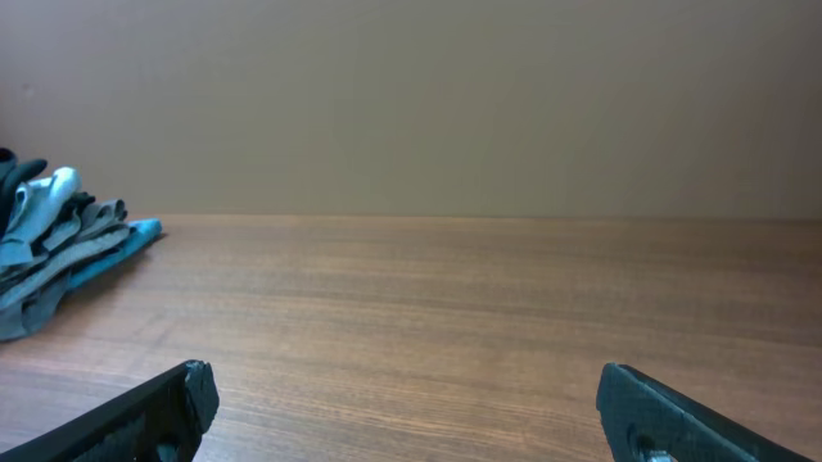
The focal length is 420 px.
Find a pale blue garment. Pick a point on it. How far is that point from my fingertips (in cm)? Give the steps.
Where the fingertips would meet: pixel (406, 382), depth ≈ 9.5 cm
Pale blue garment: pixel (147, 229), depth ≈ 64.9 cm
Forward = object depth - fingertip depth = 64.9 - 9.5 = 55.4 cm
Right of the fingertips ≈ -40.8 cm
Down from the fingertips ≈ -3.6 cm
Total distance = √(forward² + right² + down²) = √(55.4² + (-40.8)² + (-3.6)²) = 68.9 cm
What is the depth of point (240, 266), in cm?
55.4
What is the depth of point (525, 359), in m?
0.35
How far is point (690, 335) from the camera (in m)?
0.36
